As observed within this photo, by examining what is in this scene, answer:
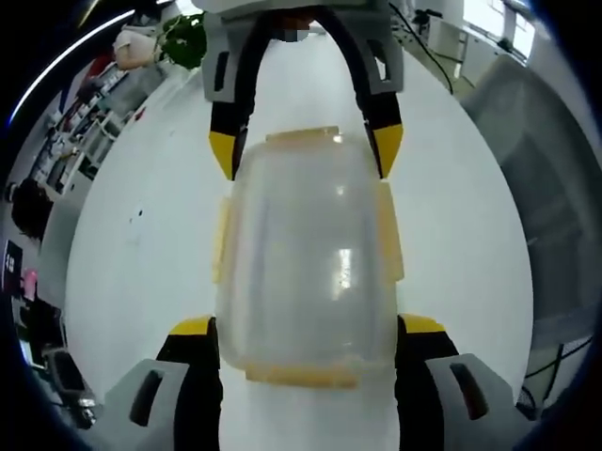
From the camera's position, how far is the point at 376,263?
0.140 m

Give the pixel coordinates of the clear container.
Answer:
(306, 262)

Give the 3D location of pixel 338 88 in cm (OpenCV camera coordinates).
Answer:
(5.6, -24.3, 29.1)

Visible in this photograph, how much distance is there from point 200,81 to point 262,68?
0.261 m

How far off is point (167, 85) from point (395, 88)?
3.617 feet

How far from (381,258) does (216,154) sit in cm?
14.7

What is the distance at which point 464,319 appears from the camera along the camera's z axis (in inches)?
5.21

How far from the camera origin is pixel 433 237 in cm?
17.1

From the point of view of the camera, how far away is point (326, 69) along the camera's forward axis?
332 millimetres

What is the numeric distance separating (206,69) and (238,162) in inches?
3.16

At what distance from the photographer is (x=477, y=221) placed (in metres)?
0.166

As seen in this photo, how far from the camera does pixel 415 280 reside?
0.160 metres

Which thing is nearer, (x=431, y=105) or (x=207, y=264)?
(x=207, y=264)

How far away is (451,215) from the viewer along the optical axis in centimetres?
17.5

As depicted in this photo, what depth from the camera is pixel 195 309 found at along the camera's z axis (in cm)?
18.1

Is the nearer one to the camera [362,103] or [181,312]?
[362,103]

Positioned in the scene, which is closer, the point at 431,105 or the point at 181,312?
the point at 181,312

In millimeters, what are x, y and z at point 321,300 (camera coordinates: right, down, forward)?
(10, 52, 133)
